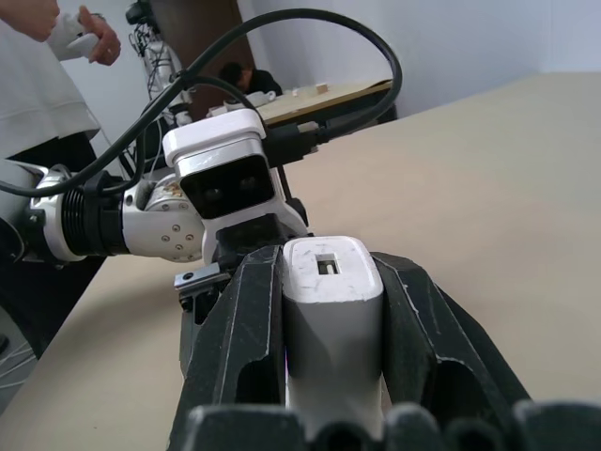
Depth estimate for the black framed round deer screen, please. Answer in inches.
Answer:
not found
